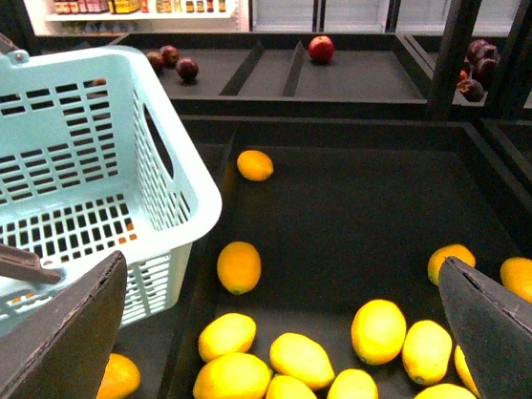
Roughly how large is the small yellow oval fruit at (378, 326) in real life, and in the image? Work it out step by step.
True span ~ 8.4 cm
Edge pixels: (378, 299), (378, 364)
Span in the image = 364 - 299 = 65 px
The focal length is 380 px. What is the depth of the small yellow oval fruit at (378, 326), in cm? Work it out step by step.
Depth = focal length * true span / span in the image = 380 * 8.4 / 65 = 49.1 cm
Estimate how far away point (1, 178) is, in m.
0.449
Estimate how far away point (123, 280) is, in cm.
9.8
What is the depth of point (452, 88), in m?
0.868
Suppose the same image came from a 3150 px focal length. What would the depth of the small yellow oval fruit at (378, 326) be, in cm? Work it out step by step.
Depth = focal length * true span / span in the image = 3150 * 8.4 / 65 = 407.1 cm
